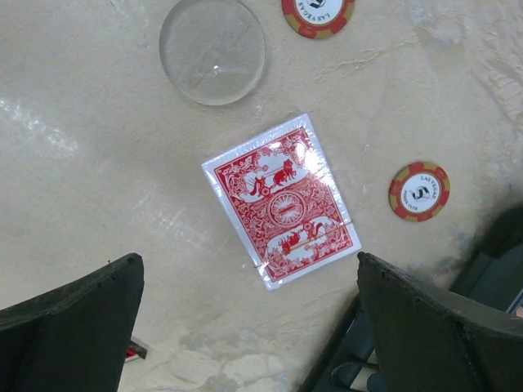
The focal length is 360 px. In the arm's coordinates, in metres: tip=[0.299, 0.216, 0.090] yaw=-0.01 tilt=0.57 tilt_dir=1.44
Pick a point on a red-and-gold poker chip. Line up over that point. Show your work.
Red-and-gold poker chip: at (419, 191)
Going straight down, the gripper lands at: (242, 214)
Gap right in the image ≈ 0.114 m
Gap up in the image ≈ 0.012 m
Image right, in the arm's axes = (cos(yaw), sin(yaw)) = (cos(-0.01), sin(-0.01)) = (1.000, -0.010)
Image up, in the arm's axes = (-sin(yaw), cos(yaw)) = (0.010, 1.000)
Move = gap right × image right + gap up × image up = 0.114 × (1.000, -0.010) + 0.012 × (0.010, 1.000) = (0.114, 0.011) m
Target = tip + move = (0.299, 0.216) + (0.114, 0.011) = (0.413, 0.227) m
Length of the move = √(0.114² + 0.011²) = 0.115 m
Already lined up (within 0.02 m)? 0.115 ≥ 0.02, so no
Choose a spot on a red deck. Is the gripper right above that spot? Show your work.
Red deck: at (281, 213)
Going straight down, the gripper lands at: (242, 214)
Gap right in the image ≈ 0.024 m
Gap up in the image ≈ 0.000 m
Image right, in the arm's axes = (cos(yaw), sin(yaw)) = (cos(-0.01), sin(-0.01)) = (1.000, -0.010)
Image up, in the arm's axes = (-sin(yaw), cos(yaw)) = (0.010, 1.000)
Move = gap right × image right + gap up × image up = 0.024 × (1.000, -0.010) + 0.000 × (0.010, 1.000) = (0.024, 0.000) m
Target = tip + move = (0.299, 0.216) + (0.024, 0.000) = (0.323, 0.216) m
Length of the move = √(0.024² + 0.000²) = 0.024 m
Lined up (within 0.02 m)? 0.024 ≥ 0.02, so no
